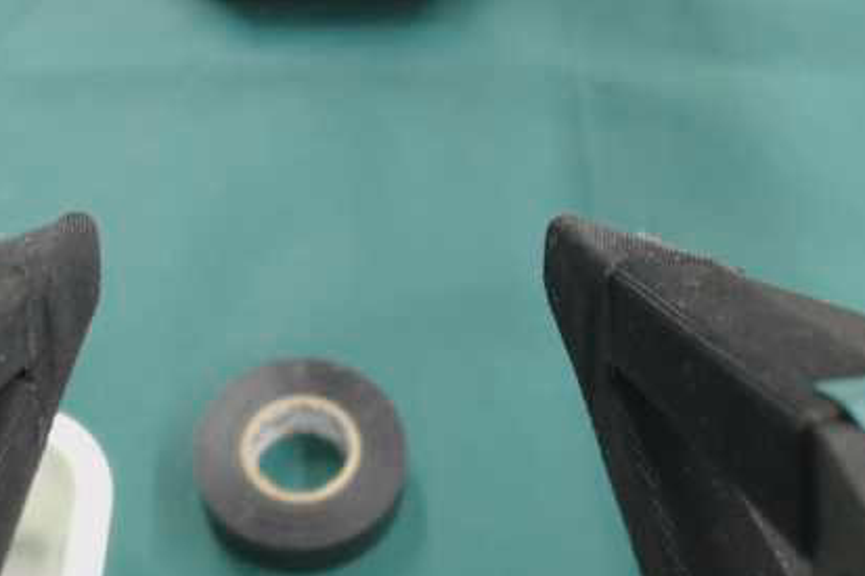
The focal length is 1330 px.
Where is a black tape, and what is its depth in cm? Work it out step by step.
Pixel: (273, 524)
Edge pixels: (197, 464), (405, 464)
Span in the image = 405 - 197 = 208 px
Physical span ≈ 6.5 cm
Depth = focal length · physical span / span in the image = 1330 · 6.5 / 208 = 41.6 cm
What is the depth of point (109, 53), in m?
0.557
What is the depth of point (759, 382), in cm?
10.4
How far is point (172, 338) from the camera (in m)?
0.468
